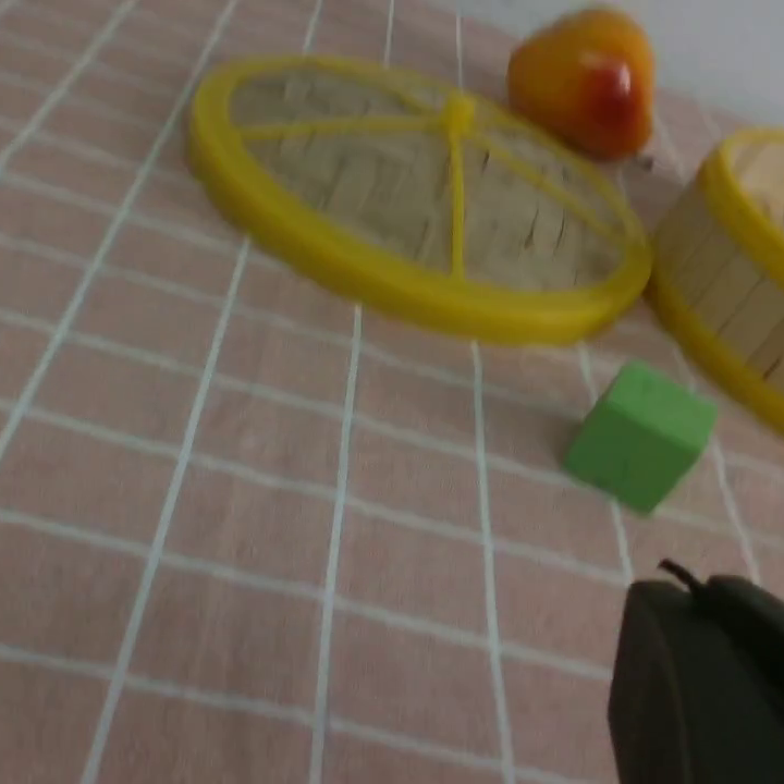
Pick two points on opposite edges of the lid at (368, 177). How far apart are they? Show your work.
Real size ~ 20.7 cm
Opposite edges: (191, 104), (641, 292)
Size in the image = sqrt((641 - 191)**2 + (292 - 104)**2) = 488 px
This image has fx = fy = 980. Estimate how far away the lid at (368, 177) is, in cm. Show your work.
Distance from the camera = focal length * real size / size in the image = 980 * 20.7 / 488 = 41.6 cm
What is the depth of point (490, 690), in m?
0.258
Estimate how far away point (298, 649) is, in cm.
24.9
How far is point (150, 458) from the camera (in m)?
0.283
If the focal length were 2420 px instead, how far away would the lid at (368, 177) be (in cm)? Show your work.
Distance from the camera = focal length * real size / size in the image = 2420 * 20.7 / 488 = 102.7 cm
